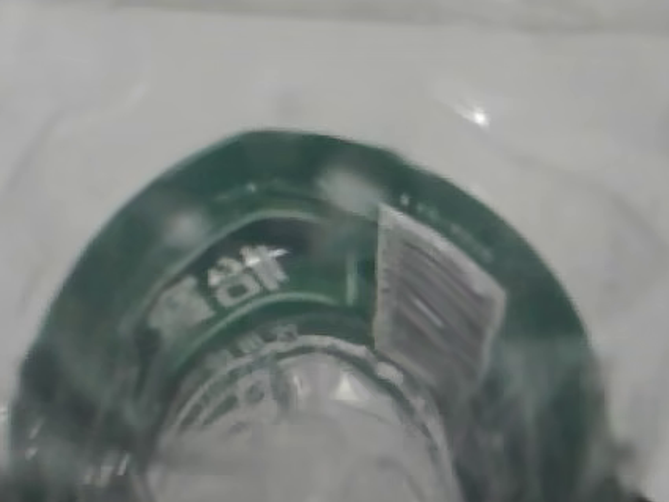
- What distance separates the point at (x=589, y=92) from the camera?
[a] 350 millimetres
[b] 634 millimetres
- a
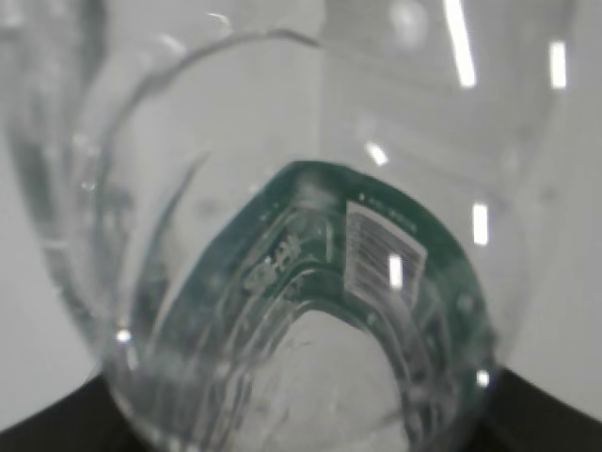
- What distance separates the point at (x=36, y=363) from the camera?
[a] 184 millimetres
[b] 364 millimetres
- b
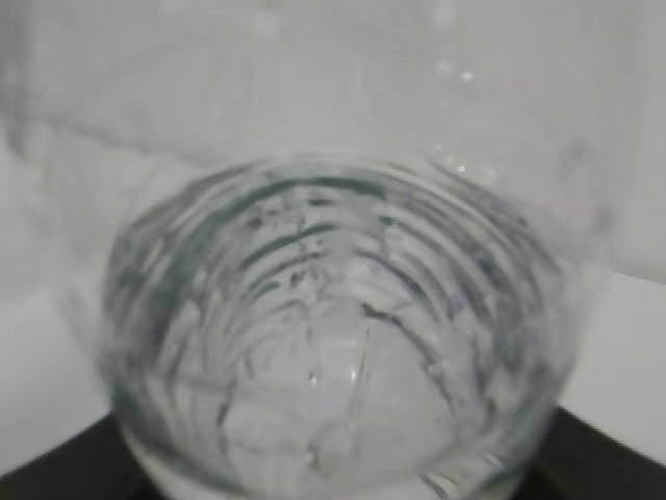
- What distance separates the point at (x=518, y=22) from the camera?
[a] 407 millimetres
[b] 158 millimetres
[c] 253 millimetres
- a
